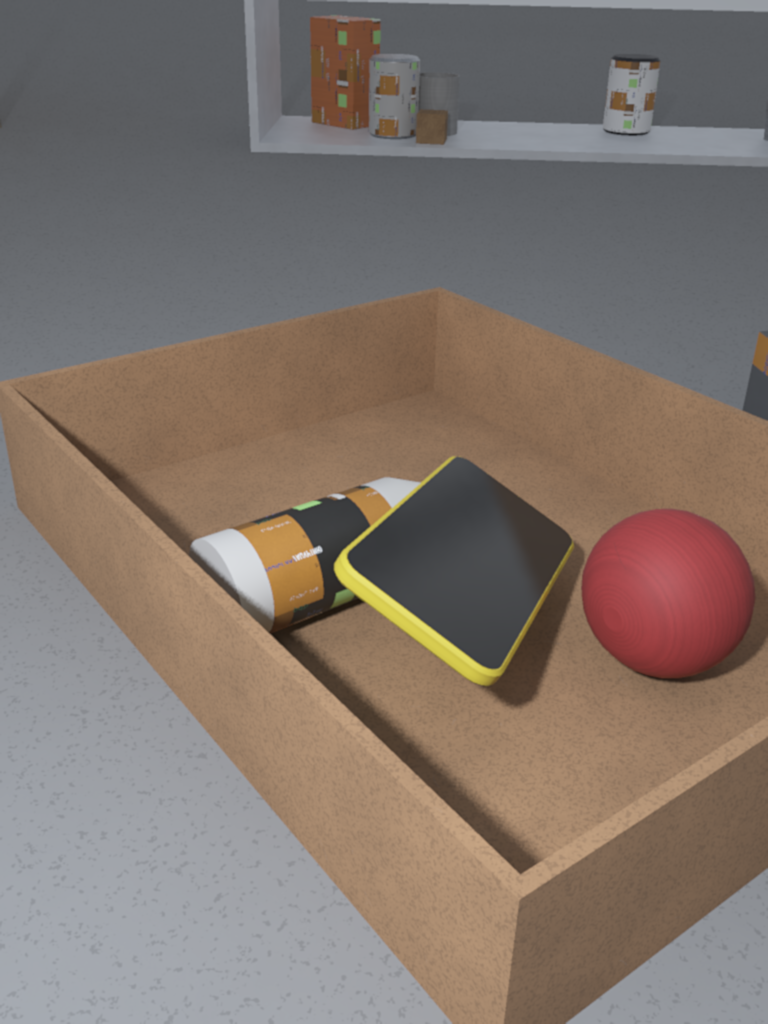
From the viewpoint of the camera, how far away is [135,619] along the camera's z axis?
1.472ft

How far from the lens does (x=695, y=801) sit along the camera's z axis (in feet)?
0.968

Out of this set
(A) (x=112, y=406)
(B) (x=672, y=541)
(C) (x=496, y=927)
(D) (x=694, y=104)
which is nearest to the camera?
(C) (x=496, y=927)

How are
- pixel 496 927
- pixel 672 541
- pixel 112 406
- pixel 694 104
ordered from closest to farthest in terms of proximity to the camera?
1. pixel 496 927
2. pixel 672 541
3. pixel 112 406
4. pixel 694 104

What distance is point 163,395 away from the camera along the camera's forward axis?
588 millimetres

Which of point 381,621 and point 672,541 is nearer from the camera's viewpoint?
point 672,541

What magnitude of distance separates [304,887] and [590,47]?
300.1 cm

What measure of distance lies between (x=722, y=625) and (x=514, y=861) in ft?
0.421

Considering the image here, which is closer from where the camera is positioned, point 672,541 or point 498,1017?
point 498,1017

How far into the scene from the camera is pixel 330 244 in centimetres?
105.0

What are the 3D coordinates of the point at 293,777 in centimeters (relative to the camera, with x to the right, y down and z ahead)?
(-3.1, 9.2, 35.2)

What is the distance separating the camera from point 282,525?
1.483ft

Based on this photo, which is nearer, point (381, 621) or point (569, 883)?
point (569, 883)

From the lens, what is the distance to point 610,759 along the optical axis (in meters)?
0.400

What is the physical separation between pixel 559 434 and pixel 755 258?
535 mm

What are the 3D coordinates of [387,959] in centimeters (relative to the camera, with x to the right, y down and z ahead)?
(0.1, 14.3, 32.4)

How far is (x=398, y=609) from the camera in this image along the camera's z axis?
14.72 inches

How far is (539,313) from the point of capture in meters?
0.874

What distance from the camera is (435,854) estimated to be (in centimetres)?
28.3

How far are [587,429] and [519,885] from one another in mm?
385

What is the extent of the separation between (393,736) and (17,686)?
0.538 feet

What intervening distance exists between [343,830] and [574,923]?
0.273 feet

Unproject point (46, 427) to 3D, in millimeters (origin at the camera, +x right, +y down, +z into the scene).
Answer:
(-161, -40, 485)
